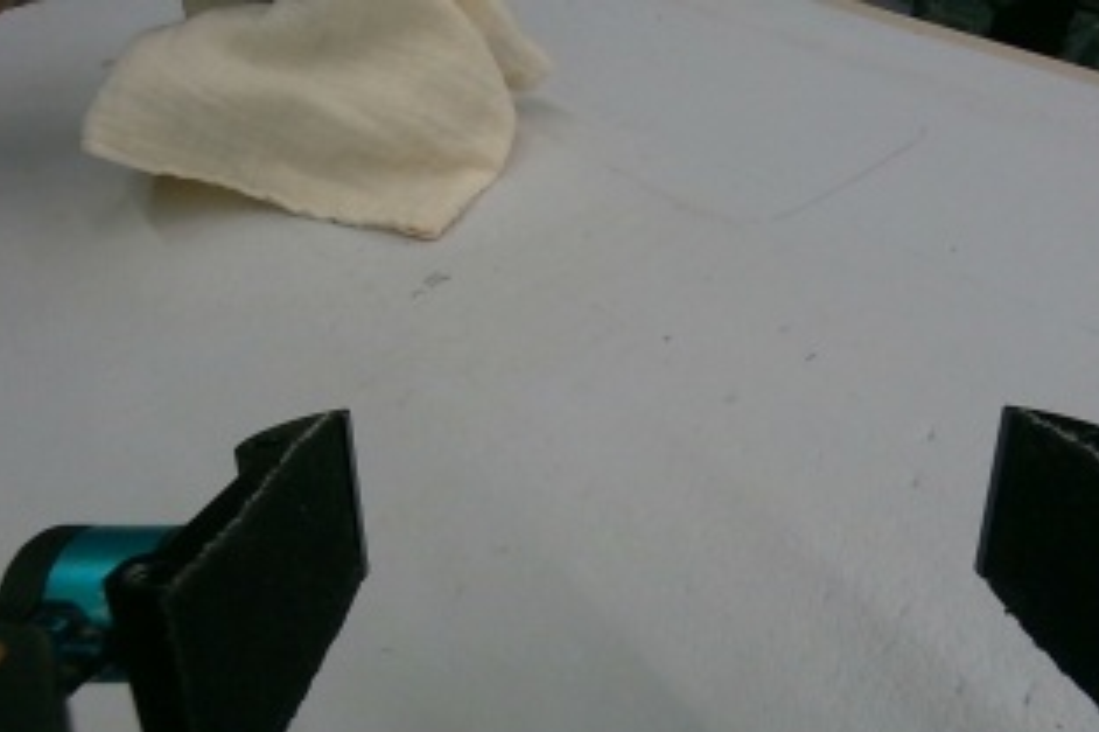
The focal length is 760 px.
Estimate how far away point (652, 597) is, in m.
0.173
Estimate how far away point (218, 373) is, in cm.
22.7
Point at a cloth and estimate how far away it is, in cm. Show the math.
Position in the image: (323, 106)
Endpoints: (85, 119), (516, 119)
Span in the image = 516 − 85 = 431 px
Real span ≈ 16.1 cm
Depth = focal length × real span ÷ span in the image = 760 × 16.1 ÷ 431 = 28.4 cm
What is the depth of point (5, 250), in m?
0.275
